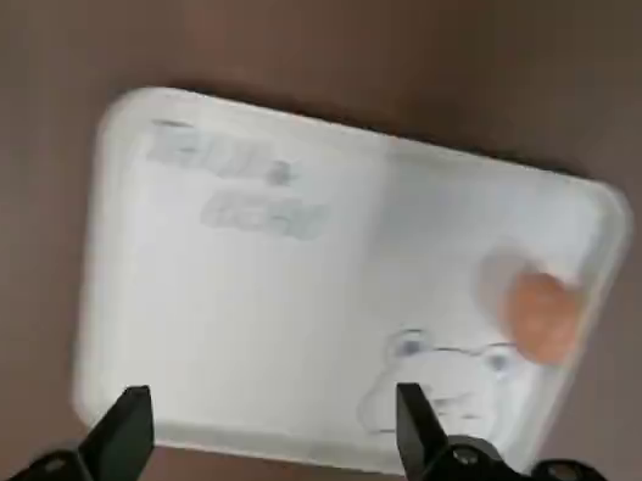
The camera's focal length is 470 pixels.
The TCP must translate sideways to align with the egg, by 0.148 m to the right.
To be level with the tray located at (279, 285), the gripper must still advance 0.136 m.
The egg is at a depth of 0.277 m.
